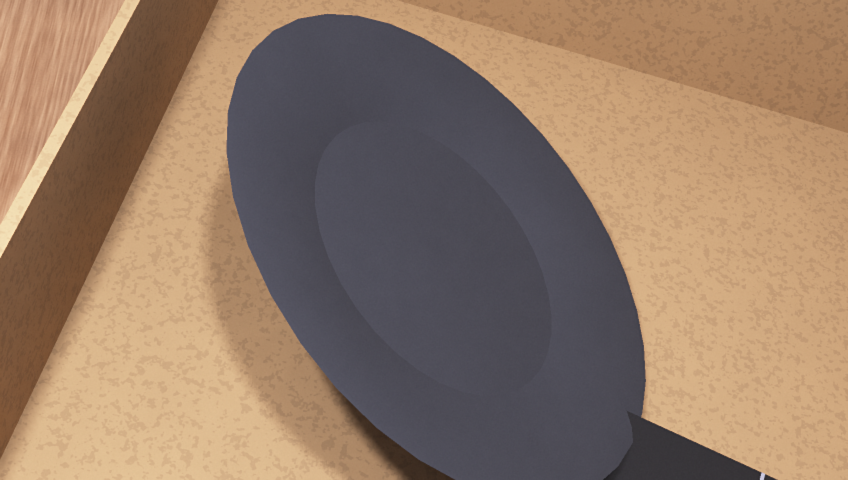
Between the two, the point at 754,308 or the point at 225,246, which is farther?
the point at 754,308

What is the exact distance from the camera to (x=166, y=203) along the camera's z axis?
0.619 meters

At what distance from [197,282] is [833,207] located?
346 millimetres

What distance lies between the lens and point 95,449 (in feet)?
1.734

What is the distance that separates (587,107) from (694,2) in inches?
3.13

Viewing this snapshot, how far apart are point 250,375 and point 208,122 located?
150mm

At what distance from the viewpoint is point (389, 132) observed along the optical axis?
0.591 meters

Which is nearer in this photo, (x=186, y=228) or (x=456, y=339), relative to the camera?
(x=456, y=339)

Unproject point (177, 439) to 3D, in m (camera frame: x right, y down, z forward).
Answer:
(-0.099, 0.080, 0.539)

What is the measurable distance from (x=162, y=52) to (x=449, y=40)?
0.190 metres

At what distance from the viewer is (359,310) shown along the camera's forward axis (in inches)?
20.36

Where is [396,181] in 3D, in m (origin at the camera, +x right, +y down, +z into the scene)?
(-0.012, -0.025, 0.576)

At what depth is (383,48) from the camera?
60.5 cm

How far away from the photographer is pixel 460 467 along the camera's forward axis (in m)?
0.495

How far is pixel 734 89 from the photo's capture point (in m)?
0.755

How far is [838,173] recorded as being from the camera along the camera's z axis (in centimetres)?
73.8

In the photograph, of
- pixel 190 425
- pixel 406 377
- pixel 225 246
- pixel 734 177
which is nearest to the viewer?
pixel 406 377
